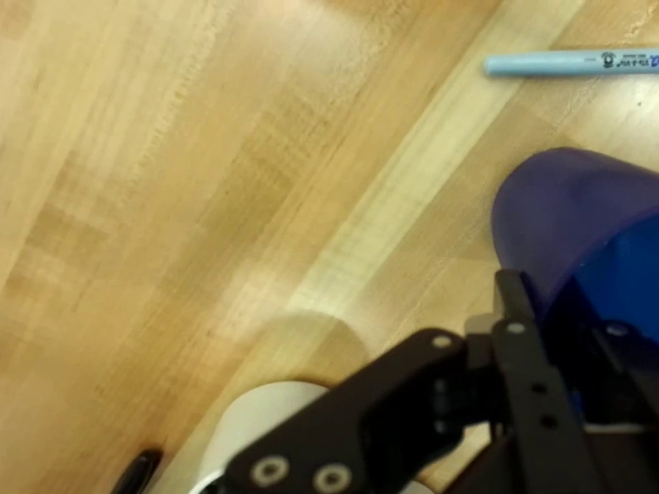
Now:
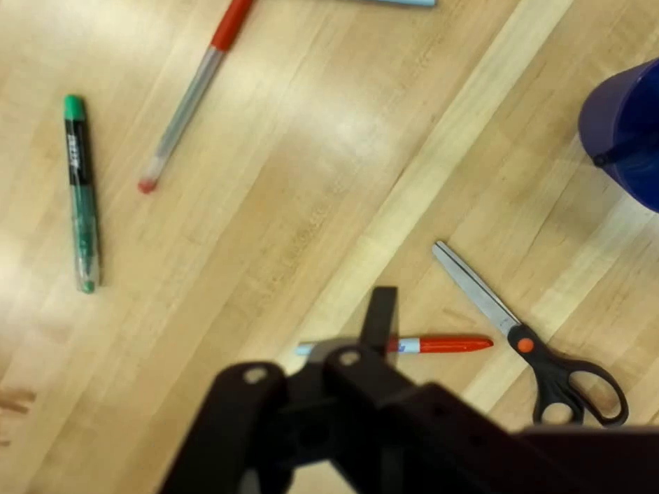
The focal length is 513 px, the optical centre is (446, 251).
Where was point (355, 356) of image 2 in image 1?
on the gripper
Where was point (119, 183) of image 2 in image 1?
out of view
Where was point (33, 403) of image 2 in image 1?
out of view
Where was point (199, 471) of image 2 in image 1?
on the gripper
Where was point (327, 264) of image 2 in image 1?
out of view
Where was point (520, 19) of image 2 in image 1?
out of view
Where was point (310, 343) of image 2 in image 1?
[506, 54]
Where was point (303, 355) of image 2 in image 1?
[493, 75]
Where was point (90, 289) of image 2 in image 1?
out of view
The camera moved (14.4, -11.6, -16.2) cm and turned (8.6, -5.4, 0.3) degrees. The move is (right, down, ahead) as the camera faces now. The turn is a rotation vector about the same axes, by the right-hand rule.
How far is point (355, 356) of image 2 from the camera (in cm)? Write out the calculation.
Same point in image 1: it moves with the camera, so can't triangulate
Depth ≈ 11.4 cm
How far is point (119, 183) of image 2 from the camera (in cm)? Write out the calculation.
Same point in image 1: out of view, so can't triangulate
Depth ≈ 34.0 cm
